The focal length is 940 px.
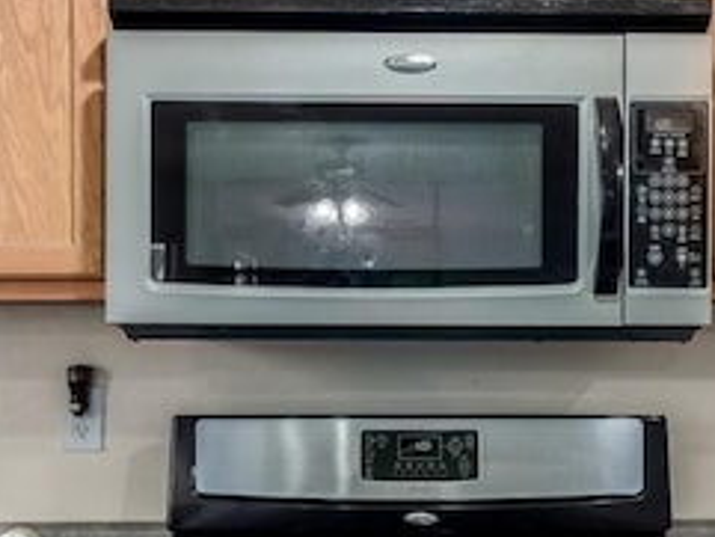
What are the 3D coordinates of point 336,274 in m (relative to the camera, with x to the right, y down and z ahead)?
(-0.03, 0.01, 1.33)

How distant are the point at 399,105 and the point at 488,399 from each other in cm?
61

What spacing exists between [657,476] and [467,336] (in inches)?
17.3

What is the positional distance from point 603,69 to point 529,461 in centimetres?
64

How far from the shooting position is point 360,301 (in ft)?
4.37

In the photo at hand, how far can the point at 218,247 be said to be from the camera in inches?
53.1

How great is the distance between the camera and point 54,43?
1460 mm

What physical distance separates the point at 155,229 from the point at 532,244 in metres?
0.53

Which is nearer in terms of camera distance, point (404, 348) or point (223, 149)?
point (223, 149)

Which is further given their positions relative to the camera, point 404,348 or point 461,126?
point 404,348

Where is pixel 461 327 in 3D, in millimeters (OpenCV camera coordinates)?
(151, 87, 1337)

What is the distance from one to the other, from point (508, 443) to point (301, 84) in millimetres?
667

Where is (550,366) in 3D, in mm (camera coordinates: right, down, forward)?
(358, 182, 1706)

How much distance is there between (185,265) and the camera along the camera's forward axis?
134 cm

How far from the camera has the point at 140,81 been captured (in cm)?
137

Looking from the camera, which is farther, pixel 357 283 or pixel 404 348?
pixel 404 348

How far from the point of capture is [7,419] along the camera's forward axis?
1.75 meters

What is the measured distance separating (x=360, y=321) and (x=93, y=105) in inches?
20.4

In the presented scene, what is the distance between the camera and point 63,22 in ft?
4.79

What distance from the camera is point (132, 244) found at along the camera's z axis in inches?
53.1

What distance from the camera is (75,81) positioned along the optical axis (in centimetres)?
146
